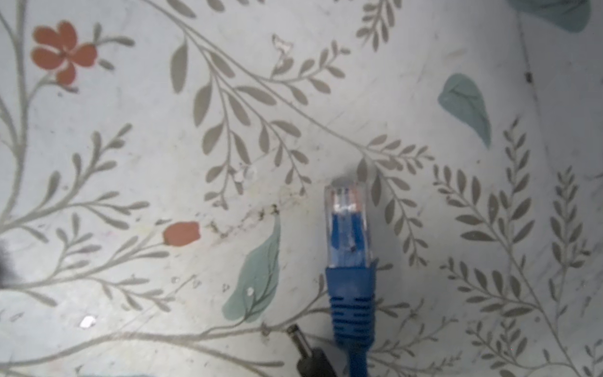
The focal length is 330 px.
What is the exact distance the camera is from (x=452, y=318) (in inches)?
4.05

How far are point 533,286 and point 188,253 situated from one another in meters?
0.115

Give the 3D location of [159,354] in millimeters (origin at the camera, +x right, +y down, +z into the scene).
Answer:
(-41, 46, 97)

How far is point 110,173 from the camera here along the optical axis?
0.091 meters

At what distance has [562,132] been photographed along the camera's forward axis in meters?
0.098

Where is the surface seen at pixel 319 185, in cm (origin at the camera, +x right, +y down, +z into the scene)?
(0.6, 0.0, 9.5)

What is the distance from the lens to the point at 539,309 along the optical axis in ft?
0.345

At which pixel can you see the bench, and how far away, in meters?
(92, 188), 0.091 meters

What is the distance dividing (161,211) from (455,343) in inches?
4.00

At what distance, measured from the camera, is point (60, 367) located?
9.6 centimetres

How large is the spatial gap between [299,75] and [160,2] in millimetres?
36

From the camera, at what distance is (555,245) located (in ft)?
0.337

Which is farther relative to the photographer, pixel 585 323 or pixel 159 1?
pixel 585 323

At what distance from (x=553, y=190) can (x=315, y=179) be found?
8.0 cm

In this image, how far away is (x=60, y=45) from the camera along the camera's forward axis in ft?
0.284

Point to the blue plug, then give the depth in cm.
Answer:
(346, 227), 8.9 cm

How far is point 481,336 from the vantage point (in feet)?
0.343
